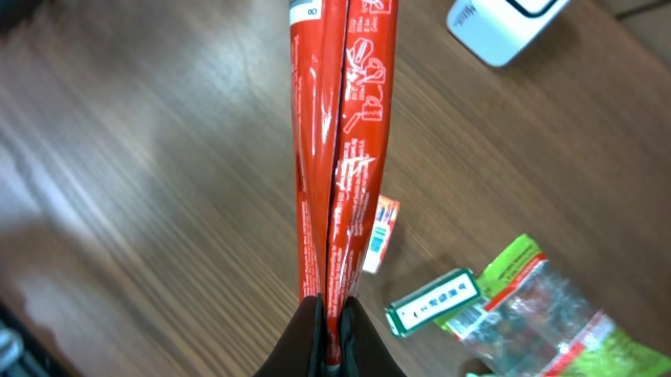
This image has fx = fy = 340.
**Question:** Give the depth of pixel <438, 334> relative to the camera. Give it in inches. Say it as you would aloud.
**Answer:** fifteen inches

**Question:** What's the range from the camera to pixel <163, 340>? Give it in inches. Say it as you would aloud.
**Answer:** fourteen inches

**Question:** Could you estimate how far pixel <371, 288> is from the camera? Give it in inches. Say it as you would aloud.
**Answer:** fifteen inches

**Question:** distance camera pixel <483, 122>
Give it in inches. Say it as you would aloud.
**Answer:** sixteen inches

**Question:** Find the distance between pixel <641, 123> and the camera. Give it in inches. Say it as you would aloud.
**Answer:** sixteen inches

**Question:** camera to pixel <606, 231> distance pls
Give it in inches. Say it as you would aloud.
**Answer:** fifteen inches

